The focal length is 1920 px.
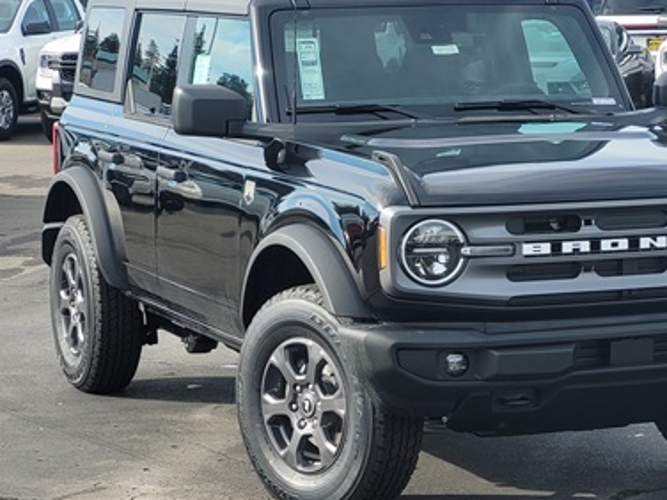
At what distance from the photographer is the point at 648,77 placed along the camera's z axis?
1090 centimetres

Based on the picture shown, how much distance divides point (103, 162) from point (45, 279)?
420cm

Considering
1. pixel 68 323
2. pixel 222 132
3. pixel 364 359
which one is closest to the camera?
pixel 364 359

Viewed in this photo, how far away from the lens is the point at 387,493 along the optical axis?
6.47 metres

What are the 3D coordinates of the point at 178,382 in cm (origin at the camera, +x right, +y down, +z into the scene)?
(-75, 64, 934)

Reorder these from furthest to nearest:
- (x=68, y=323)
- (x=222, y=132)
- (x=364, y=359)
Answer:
(x=68, y=323) > (x=222, y=132) > (x=364, y=359)

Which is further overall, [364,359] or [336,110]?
[336,110]

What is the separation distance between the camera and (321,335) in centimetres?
644

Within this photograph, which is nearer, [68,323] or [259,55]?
[259,55]

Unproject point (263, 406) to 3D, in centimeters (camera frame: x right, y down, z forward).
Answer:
(-25, 56, 681)

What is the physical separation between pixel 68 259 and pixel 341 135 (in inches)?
91.6

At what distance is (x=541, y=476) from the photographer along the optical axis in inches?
288

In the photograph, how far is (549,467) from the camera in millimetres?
7457

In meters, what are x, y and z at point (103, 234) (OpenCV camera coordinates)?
(-1.02, -0.07, 8.59)

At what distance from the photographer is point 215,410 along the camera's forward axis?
863cm

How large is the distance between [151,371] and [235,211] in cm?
252

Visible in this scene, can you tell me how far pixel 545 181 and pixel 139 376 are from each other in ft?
12.1

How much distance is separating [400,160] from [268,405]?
3.36 ft

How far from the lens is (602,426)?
21.0 ft

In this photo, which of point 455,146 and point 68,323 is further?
point 68,323

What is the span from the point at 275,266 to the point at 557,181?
1.23m

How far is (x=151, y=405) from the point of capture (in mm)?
8779

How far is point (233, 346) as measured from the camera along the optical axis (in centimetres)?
749
